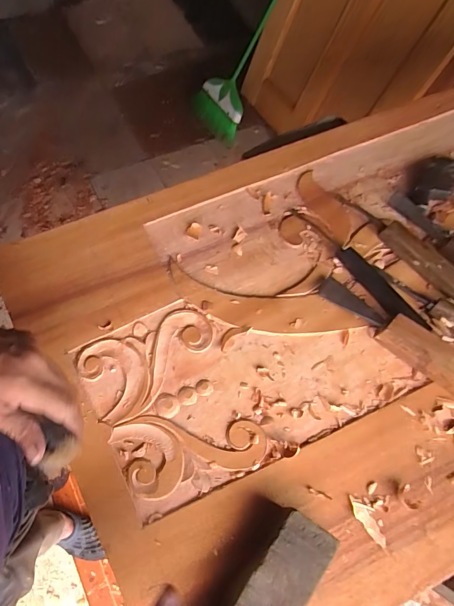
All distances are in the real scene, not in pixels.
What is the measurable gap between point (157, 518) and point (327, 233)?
1.474 ft

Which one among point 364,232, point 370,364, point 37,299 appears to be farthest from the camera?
point 364,232

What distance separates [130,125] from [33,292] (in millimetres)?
1707

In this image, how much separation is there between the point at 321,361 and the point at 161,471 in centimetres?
24.6

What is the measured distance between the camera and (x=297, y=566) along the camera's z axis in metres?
0.34

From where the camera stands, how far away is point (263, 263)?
55.5 centimetres

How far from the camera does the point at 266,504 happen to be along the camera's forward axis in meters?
0.40

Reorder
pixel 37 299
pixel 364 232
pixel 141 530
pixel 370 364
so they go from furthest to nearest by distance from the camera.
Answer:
pixel 364 232 → pixel 370 364 → pixel 37 299 → pixel 141 530

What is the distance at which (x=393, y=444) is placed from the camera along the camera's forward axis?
0.46 meters

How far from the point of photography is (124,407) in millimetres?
413

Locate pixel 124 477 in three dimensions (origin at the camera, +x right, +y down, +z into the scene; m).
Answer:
(-0.115, 0.198, 0.375)

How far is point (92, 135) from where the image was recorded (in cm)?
187.3

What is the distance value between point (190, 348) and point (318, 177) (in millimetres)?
346

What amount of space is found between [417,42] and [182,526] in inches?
67.38

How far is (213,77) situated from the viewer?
1.94 meters

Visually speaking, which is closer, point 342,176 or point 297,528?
point 297,528

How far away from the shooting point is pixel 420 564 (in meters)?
0.40

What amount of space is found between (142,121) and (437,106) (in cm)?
153.8

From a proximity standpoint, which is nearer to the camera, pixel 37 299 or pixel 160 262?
pixel 37 299

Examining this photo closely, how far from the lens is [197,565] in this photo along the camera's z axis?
34.9 cm

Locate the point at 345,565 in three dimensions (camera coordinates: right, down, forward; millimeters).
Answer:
(126, 284, 381)

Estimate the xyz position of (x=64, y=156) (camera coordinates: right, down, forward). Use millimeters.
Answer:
(-775, -655, 1772)

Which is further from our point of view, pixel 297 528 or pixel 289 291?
pixel 289 291
